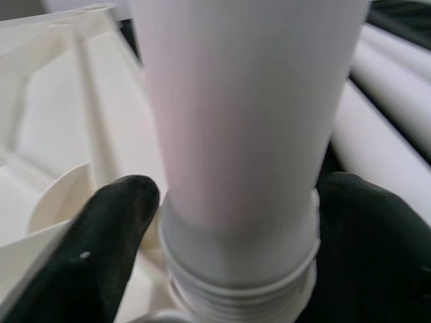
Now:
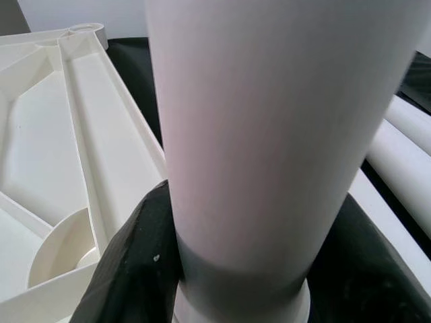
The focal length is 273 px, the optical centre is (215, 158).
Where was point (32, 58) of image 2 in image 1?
[45, 37]
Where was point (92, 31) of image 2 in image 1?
[103, 10]
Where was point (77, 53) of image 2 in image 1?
[89, 33]
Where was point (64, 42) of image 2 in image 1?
[76, 21]
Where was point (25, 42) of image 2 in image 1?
[39, 23]
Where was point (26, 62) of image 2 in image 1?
[39, 42]
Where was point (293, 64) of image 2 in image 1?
out of view
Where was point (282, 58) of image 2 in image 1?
out of view
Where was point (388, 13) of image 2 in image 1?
out of view
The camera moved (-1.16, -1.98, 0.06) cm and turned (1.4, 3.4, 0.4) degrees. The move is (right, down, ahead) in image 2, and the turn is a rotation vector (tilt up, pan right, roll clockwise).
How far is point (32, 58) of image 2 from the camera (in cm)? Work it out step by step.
Match in image 1: (45, 37)
Lens distortion: small
Without the rotation = (45, 37) rotated by (-1.4, -3.4, -0.4) degrees = (23, 42)
Shift in y = 42 - 58 = -16 px
Pixels from centre = 42 - 158 = -116 px
Depth = (focal length * move down - pixels from centre * move ahead) / shift = (273 * (-1.98) - (-116) * 0.06) / (-16) = (-540.54 - (-6.96)) / (-16) = -533.58 / (-16) = 33.3 cm
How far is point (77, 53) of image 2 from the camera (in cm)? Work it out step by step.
Match in image 1: (89, 33)
Lens distortion: small
Without the rotation = (89, 33) rotated by (-1.4, -3.4, -0.4) degrees = (69, 38)
Shift in y = 38 - 53 = -15 px
Pixels from centre = 38 - 158 = -120 px
Depth = (focal length * move down - pixels from centre * move ahead) / shift = (273 * (-1.98) - (-120) * 0.06) / (-15) = (-540.54 - (-7.2)) / (-15) = -533.34 / (-15) = 35.6 cm
